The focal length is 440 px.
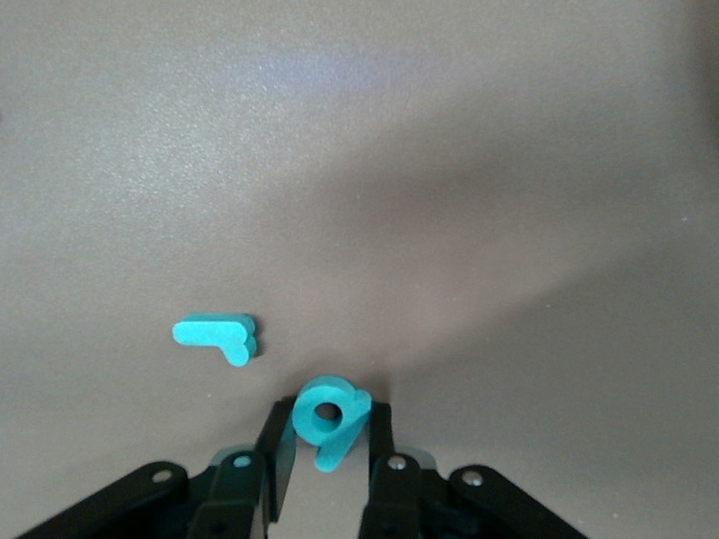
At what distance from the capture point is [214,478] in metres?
0.113

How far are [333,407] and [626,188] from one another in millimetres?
118

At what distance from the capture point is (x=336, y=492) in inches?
6.58

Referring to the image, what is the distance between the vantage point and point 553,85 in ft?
0.415

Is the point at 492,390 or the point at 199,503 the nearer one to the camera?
the point at 199,503

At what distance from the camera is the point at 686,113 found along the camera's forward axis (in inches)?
4.94

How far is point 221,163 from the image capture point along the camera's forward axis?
139 mm

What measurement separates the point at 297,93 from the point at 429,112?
40 millimetres

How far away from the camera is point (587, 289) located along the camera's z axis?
14.0 cm

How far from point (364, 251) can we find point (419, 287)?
0.070 ft

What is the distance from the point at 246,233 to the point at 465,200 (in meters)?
0.071

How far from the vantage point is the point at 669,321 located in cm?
14.1

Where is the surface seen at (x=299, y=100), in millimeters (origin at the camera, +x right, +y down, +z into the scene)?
(-18, -51, 133)

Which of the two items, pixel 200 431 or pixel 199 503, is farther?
pixel 200 431

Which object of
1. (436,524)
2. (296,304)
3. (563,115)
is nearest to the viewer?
(436,524)

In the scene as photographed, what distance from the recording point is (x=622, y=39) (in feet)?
0.401

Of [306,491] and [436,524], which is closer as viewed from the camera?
[436,524]

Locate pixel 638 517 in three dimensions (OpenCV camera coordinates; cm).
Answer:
(10.3, 9.2, 16.0)

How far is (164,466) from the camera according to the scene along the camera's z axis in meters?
0.113

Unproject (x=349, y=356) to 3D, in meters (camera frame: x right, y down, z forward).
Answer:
(-0.003, 0.030, 0.152)

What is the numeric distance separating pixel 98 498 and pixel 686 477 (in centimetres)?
18.6

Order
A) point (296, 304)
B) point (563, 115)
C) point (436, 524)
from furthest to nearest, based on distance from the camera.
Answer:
1. point (296, 304)
2. point (563, 115)
3. point (436, 524)

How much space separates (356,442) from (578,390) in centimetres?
8.0
